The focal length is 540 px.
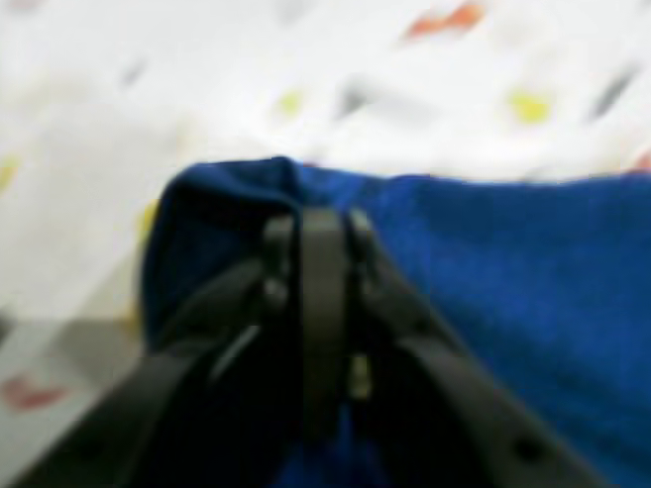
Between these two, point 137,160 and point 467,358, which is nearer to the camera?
point 467,358

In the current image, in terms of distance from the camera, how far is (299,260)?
102 mm

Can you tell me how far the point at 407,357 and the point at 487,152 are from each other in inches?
2.59

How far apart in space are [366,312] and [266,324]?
0.058ft

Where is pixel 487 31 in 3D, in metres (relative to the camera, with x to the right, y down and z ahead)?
(0.038, -0.050, 0.132)

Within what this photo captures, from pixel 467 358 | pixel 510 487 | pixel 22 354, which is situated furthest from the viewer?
pixel 22 354

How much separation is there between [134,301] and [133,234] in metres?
0.016

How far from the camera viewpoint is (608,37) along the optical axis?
131 mm

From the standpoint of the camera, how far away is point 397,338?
0.279 ft

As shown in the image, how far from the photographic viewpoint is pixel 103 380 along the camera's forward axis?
0.121 metres

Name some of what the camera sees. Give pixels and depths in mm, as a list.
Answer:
- speckled table (362,63): 131 mm

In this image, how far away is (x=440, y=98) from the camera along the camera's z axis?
13.0 cm

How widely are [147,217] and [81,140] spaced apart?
23 millimetres

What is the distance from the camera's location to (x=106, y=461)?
0.059 meters

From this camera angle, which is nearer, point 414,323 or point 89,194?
point 414,323

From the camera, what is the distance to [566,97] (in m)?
0.130

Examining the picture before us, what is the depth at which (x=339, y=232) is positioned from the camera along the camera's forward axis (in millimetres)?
105

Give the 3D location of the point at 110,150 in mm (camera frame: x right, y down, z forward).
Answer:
(-50, -21, 125)
